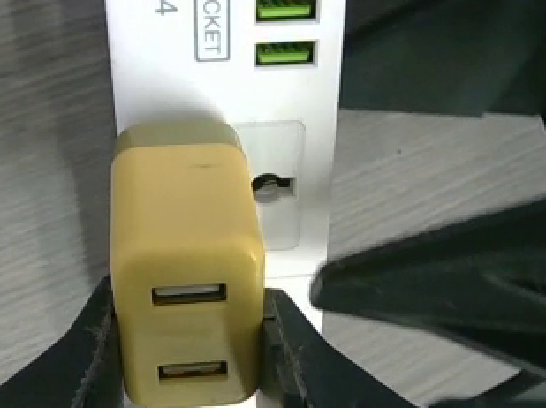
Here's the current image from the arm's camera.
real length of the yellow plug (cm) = 5.6
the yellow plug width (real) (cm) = 2.6
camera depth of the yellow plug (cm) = 11.5
